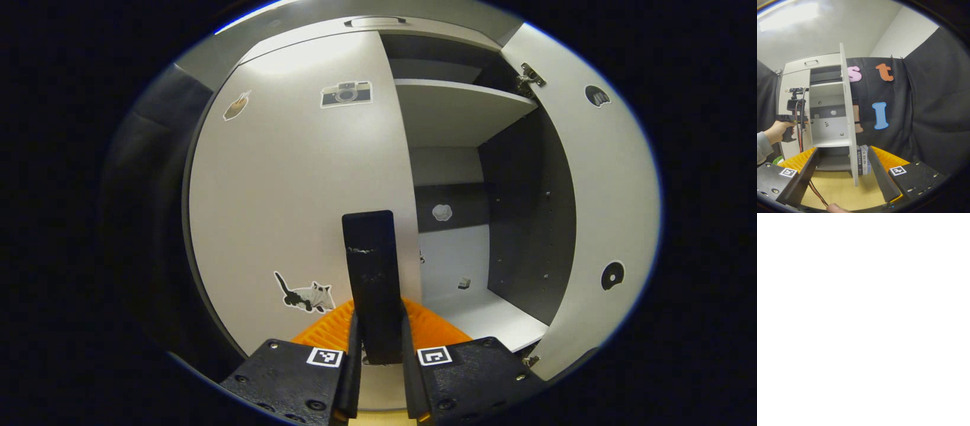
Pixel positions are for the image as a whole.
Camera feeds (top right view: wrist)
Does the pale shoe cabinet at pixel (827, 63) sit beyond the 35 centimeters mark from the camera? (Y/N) Y
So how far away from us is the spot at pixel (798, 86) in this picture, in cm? Somewhere near 51.6 centimeters.
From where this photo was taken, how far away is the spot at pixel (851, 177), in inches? The spot at pixel (851, 177) sits about 20.0 inches away.
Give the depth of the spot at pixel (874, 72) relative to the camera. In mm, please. About 1117 millimeters from the camera.
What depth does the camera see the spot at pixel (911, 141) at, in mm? I'd say 1015 millimeters.
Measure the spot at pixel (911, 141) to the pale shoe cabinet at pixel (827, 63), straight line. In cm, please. About 129.0 centimeters apart.
